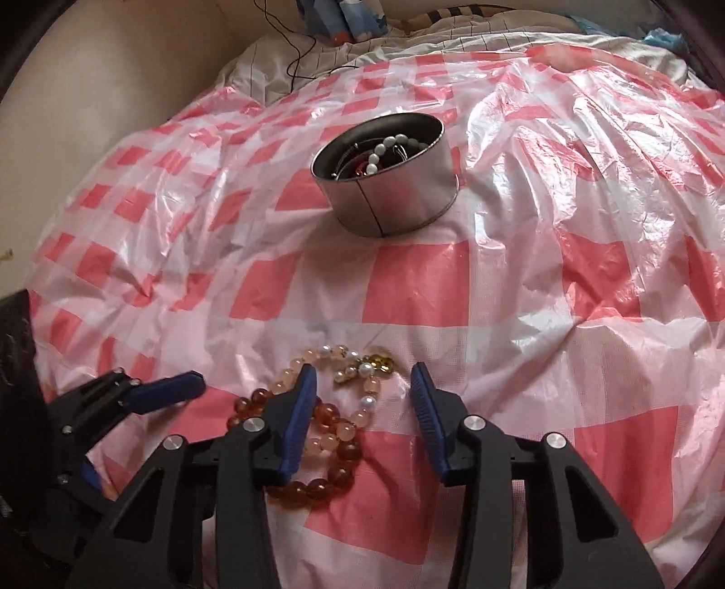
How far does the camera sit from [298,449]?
8.2cm

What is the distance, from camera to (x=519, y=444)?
71mm

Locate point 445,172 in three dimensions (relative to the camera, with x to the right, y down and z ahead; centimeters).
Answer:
(5.3, -8.6, 16.1)

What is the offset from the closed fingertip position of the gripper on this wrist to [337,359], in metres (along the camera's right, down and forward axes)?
(-0.015, -0.008, 0.013)

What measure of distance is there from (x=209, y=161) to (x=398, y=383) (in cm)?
48.8

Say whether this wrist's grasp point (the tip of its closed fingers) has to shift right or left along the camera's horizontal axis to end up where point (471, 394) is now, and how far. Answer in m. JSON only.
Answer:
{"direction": "right", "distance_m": 0.041}

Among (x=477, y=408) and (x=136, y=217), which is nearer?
(x=477, y=408)

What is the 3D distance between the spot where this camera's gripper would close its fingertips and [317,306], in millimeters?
59

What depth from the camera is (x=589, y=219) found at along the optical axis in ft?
0.409

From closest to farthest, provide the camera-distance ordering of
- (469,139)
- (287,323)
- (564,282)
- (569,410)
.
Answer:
(569,410)
(564,282)
(287,323)
(469,139)

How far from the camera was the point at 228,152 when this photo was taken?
1.304ft

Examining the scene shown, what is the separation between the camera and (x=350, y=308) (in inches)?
6.18

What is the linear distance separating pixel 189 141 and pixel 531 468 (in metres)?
0.614

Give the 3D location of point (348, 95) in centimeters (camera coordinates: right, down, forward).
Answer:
(-2.7, -36.5, 38.7)

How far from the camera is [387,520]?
0.086m

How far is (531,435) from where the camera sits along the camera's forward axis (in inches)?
3.34

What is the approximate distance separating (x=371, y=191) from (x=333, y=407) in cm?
12.1

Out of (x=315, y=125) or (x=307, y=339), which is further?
(x=315, y=125)

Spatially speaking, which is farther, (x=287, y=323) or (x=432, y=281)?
(x=287, y=323)

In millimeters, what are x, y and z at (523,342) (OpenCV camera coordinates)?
(65, 16, 99)

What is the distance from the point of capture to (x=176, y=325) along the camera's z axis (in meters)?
0.211

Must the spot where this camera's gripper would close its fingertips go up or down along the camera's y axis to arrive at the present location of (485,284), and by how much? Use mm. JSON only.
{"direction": "up", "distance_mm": 46}

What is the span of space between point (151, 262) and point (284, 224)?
0.234 m

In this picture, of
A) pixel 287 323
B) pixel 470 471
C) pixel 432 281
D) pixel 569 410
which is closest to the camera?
pixel 470 471

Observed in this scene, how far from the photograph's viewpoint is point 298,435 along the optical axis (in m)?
0.085

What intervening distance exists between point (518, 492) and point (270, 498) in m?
0.111

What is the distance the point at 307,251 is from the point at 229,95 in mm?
637
